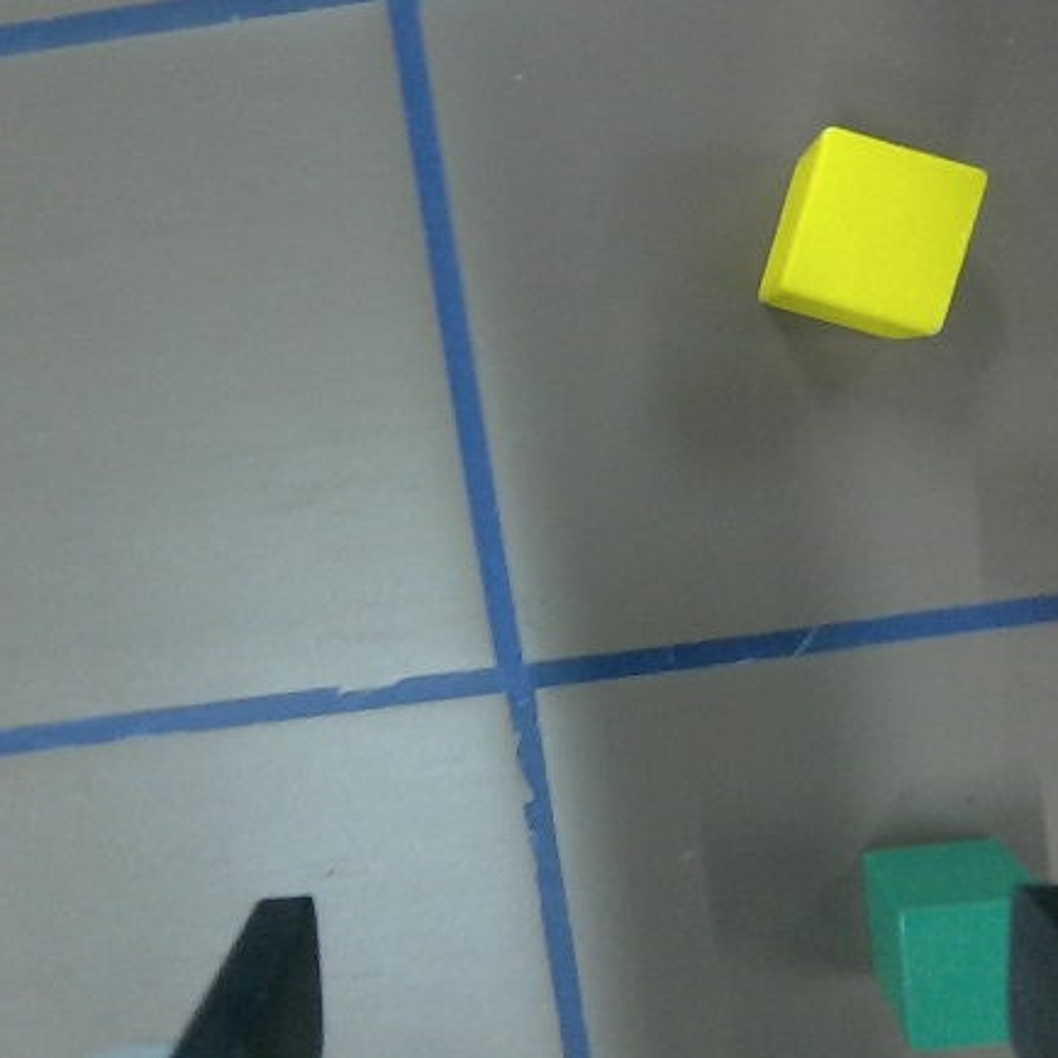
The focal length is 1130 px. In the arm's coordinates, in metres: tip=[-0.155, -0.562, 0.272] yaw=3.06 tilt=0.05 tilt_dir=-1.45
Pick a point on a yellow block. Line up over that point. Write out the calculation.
Yellow block: at (878, 220)
Spot straight below the gripper: (615, 633)
Error right in the picture ≈ 0.078 m
Error up in the picture ≈ 0.129 m
Picture right, in the arm's axes = (cos(yaw), sin(yaw)) = (cos(3.06), sin(3.06)) = (-0.997, 0.082)
Picture up, in the arm's axes = (-sin(yaw), cos(yaw)) = (-0.082, -0.997)
Move = error right · picture right + error up · picture up = 0.078 · (-0.997, 0.082) + 0.129 · (-0.082, -0.997) = (-0.088, -0.122) m
New position = tip + move = (-0.155, -0.562) + (-0.088, -0.122) = (-0.243, -0.684) m
Distance to move = √((-0.088)² + (-0.122)²) = 0.150 m
Already lined up (within 0.02 m)? 0.150 ≥ 0.02, so no
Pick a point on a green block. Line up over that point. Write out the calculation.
Green block: at (937, 895)
Spot straight below the gripper: (615, 633)
Error right in the picture ≈ 0.100 m
Error up in the picture ≈ -0.081 m
Picture right, in the arm's axes = (cos(yaw), sin(yaw)) = (cos(3.06), sin(3.06)) = (-0.997, 0.082)
Picture up, in the arm's axes = (-sin(yaw), cos(yaw)) = (-0.082, -0.997)
Move = error right · picture right + error up · picture up = 0.100 · (-0.997, 0.082) + (-0.081) · (-0.082, -0.997) = (-0.093, 0.089) m
New position = tip + move = (-0.155, -0.562) + (-0.093, 0.089) = (-0.248, -0.473) m
Distance to move = √((-0.093)² + 0.089²) = 0.129 m
Already lined up (within 0.02 m)? 0.129 ≥ 0.02, so no
